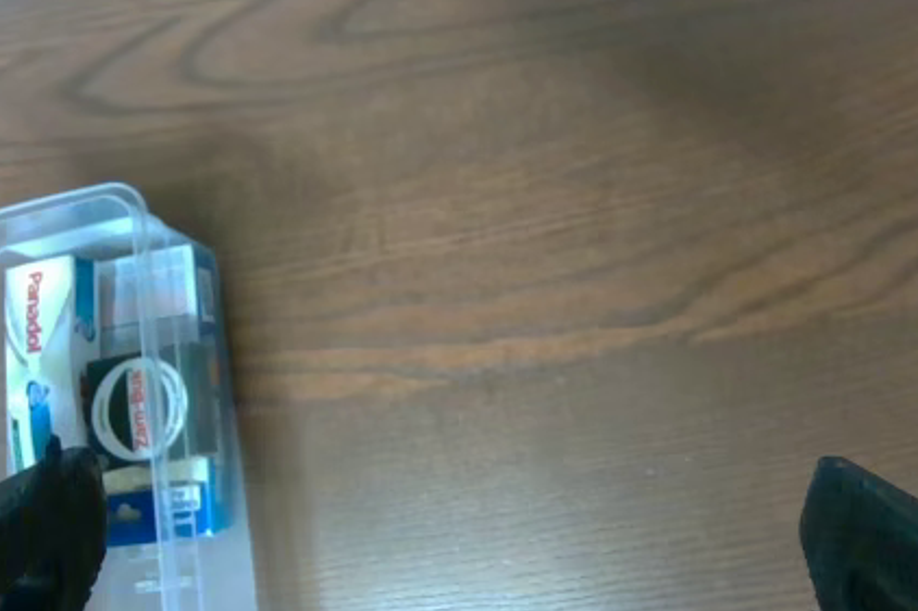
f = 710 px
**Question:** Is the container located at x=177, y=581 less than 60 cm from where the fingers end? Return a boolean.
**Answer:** true

